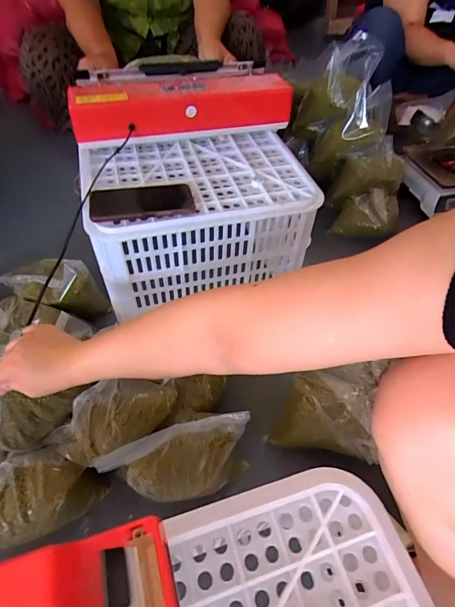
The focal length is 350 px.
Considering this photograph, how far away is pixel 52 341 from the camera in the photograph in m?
0.441

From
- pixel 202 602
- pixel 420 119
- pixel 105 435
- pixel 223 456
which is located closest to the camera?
pixel 202 602

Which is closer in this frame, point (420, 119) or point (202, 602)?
point (202, 602)

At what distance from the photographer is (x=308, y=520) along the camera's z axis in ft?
1.026

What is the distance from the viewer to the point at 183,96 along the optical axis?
65.6 centimetres

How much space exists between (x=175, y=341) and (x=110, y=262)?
1.024 feet

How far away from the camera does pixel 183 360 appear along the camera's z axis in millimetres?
343

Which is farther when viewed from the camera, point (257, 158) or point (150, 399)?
point (257, 158)

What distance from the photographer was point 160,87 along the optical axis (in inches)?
26.86

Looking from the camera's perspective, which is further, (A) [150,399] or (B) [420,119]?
(B) [420,119]

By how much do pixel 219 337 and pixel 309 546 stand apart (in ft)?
0.643

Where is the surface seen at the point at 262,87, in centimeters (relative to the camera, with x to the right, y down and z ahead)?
(7.0, -43.2, 69.5)

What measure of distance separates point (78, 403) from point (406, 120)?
6.000ft

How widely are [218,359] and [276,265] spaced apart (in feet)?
1.376

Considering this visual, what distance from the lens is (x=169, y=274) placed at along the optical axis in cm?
62.7

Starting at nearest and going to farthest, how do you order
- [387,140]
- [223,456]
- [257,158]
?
[223,456] < [257,158] < [387,140]

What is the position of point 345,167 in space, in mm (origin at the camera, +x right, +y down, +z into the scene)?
(341, -394, 1005)

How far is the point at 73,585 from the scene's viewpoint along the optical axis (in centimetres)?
21.7

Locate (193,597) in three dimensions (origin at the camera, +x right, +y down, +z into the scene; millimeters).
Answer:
(-27, 233, 276)

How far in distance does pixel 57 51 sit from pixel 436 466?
41.81 inches

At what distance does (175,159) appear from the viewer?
686mm

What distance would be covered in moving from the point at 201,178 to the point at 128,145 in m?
0.172

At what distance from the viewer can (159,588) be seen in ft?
0.772
